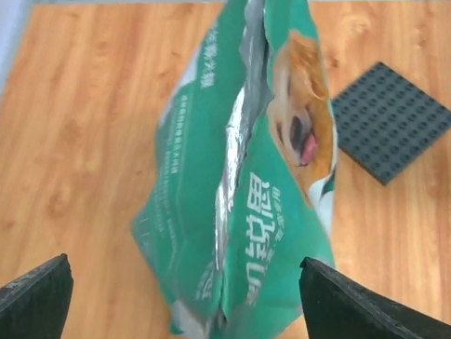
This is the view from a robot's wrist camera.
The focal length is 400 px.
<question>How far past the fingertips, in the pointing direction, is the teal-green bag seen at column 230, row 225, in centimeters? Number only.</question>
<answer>0.8</answer>
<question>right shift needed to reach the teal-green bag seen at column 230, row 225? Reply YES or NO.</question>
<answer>YES</answer>
